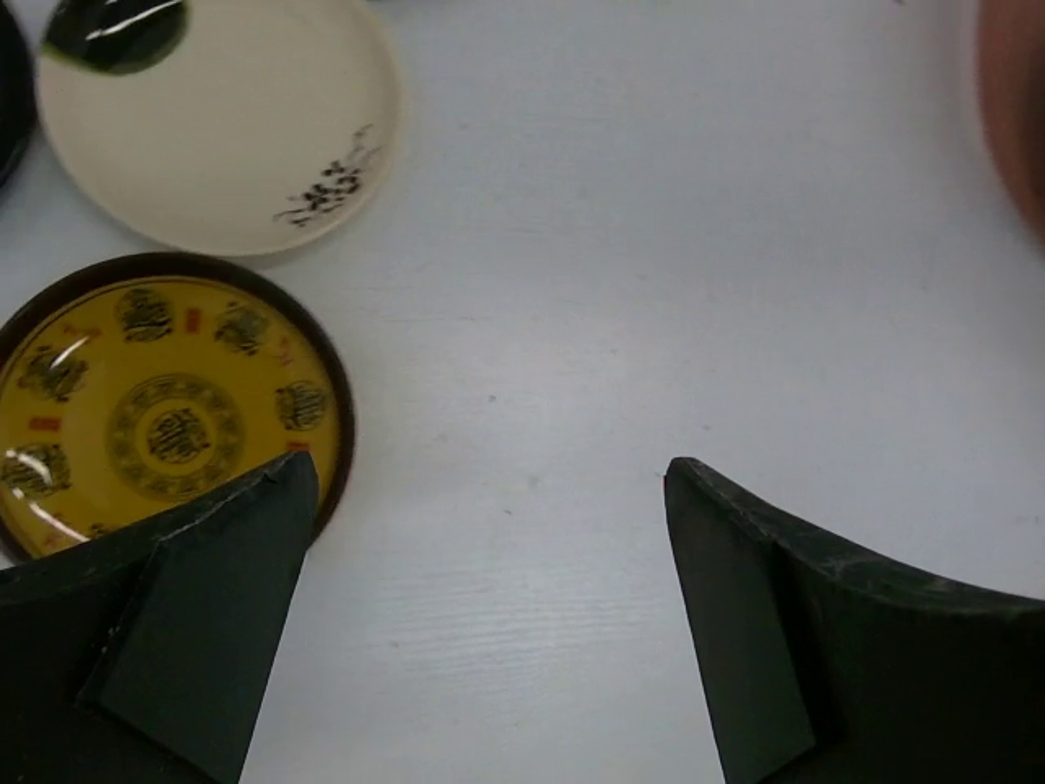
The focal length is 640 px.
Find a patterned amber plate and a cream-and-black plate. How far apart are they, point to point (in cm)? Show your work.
Patterned amber plate: at (164, 409), depth: about 27.9 cm
Cream-and-black plate: at (221, 123), depth: about 29.4 cm
Difference in the image plane: about 13.3 cm
Depth difference = 29.4 - 27.9 = 1.5 cm
Total distance = sqrt(difference in the image plane^2 + depth difference^2) = sqrt(13.3^2 + 1.5^2) = 13.4 cm
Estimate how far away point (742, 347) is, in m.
0.347
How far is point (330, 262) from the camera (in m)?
0.303
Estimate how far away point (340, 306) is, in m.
0.302
